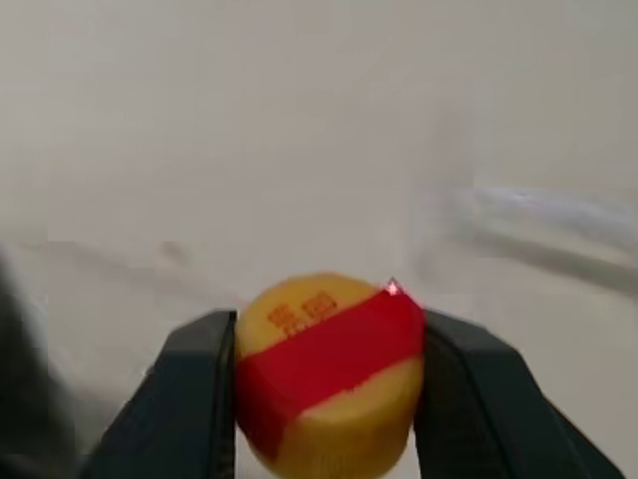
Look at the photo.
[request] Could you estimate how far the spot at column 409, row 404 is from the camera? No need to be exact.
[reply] 3 inches
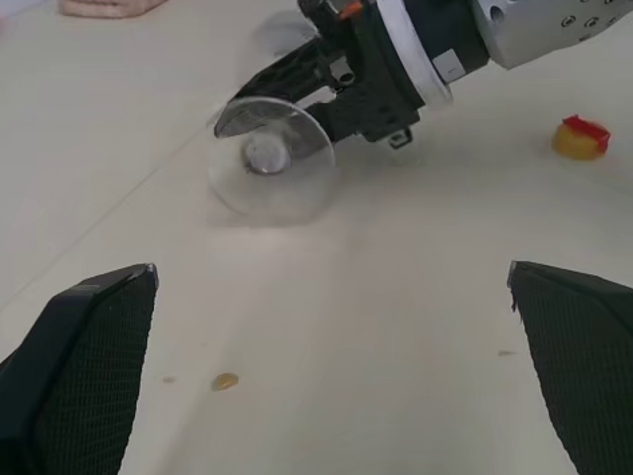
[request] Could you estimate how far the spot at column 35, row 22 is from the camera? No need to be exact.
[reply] 24 inches
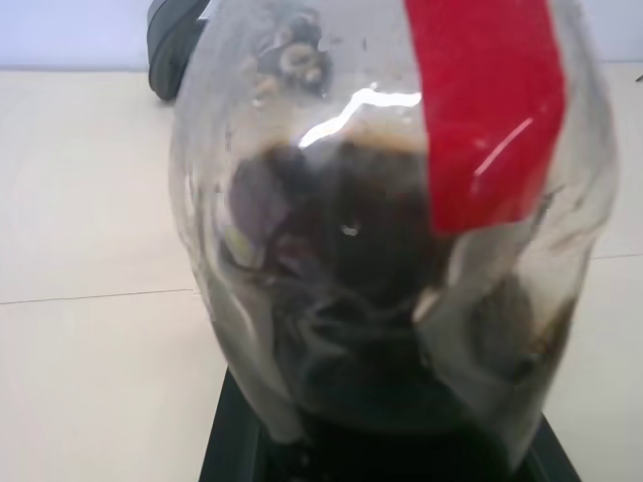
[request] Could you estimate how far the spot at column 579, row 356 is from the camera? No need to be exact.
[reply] 6 inches
